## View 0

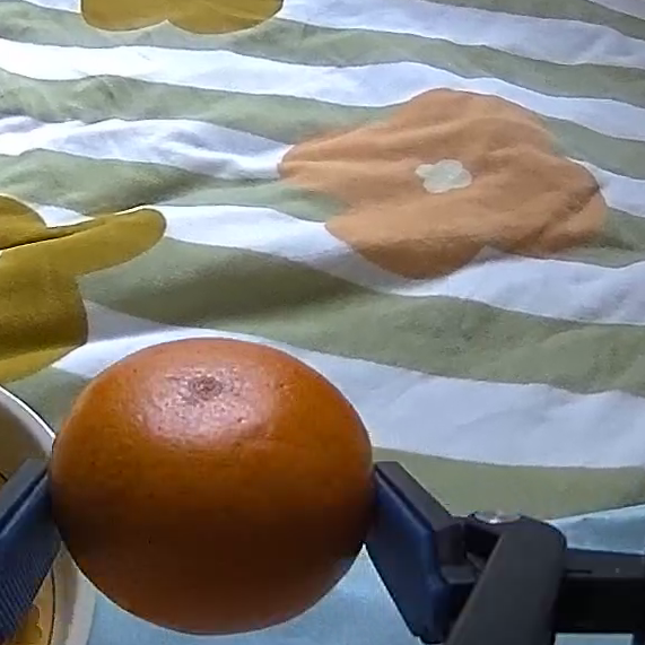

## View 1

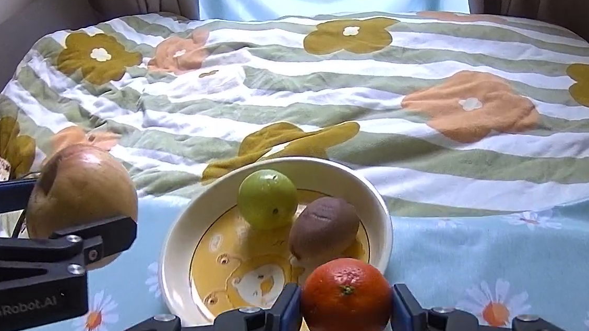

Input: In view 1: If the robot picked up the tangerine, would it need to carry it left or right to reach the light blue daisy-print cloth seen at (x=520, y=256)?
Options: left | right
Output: right
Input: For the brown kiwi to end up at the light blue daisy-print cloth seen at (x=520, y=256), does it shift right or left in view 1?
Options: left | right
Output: right
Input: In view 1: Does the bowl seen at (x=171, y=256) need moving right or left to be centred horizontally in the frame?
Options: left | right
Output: right
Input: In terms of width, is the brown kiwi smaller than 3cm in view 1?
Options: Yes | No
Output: No
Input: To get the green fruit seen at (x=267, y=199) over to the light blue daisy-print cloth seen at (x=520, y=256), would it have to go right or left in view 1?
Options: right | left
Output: right
